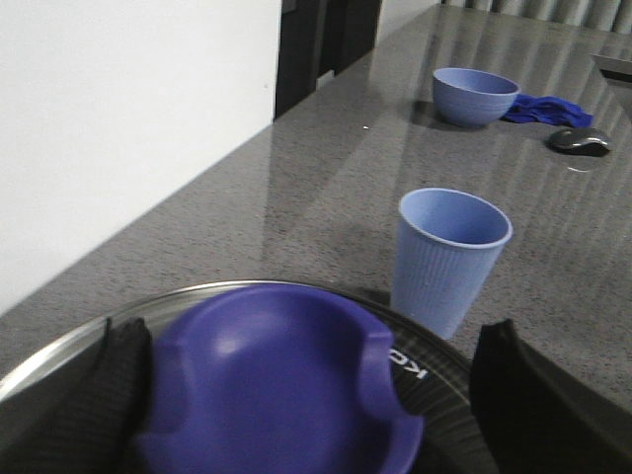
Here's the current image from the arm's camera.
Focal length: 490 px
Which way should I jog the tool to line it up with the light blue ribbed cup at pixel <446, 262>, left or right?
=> right
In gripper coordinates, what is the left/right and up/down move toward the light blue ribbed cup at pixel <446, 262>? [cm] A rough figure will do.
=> right: 10 and down: 8
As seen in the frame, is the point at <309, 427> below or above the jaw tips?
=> below
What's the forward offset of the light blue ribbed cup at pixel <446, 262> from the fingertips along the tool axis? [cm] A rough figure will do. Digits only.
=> 22
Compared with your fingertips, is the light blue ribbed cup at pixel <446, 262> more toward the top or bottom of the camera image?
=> top
